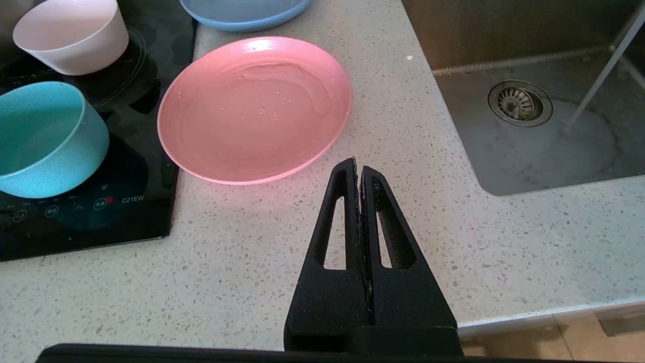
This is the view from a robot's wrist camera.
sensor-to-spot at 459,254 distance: 10.5in
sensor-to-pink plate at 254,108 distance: 14.6in
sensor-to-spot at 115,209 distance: 12.4in
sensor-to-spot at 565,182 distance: 11.6in
